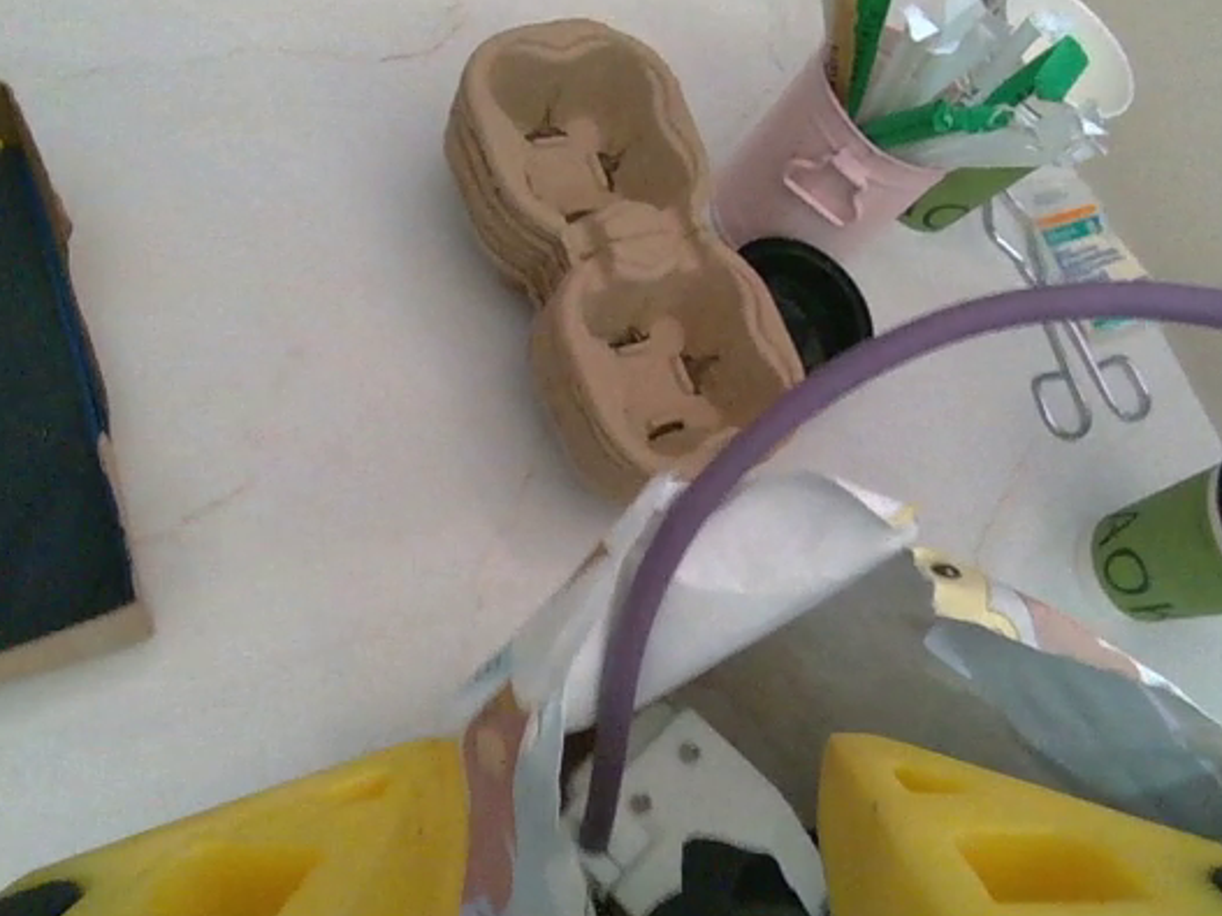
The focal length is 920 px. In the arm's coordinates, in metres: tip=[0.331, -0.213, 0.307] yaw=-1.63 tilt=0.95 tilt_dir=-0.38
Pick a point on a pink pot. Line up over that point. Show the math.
Pink pot: pixel (801, 168)
Going straight down, the gripper lands at: (323, 842)
Gap right in the picture ≈ 0.179 m
Gap up in the picture ≈ 0.307 m
Picture right, in the arm's axes = (cos(yaw), sin(yaw)) = (cos(-1.63), sin(-1.63)) = (-0.059, -0.998)
Picture up, in the arm's axes = (-sin(yaw), cos(yaw)) = (0.998, -0.059)
Move = gap right × picture right + gap up × picture up = 0.179 × (-0.059, -0.998) + 0.307 × (0.998, -0.059) = (0.296, -0.197) m
Target = tip + move = (0.331, -0.213) + (0.296, -0.197) = (0.627, -0.410) m
Length of the move = √(0.296² + (-0.197)²) = 0.356 m
Lined up before moving (within 0.02 m)? 0.356 ≥ 0.02, so no
